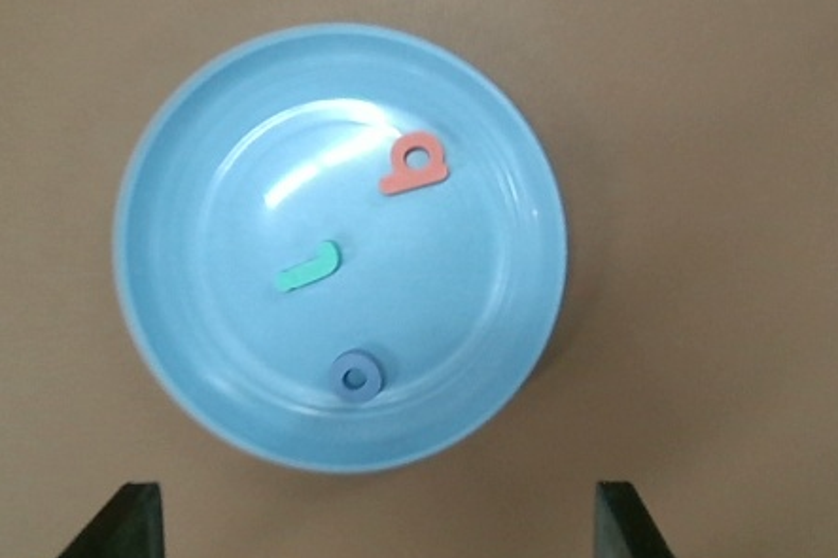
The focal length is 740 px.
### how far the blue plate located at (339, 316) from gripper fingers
roughly 0.182 m

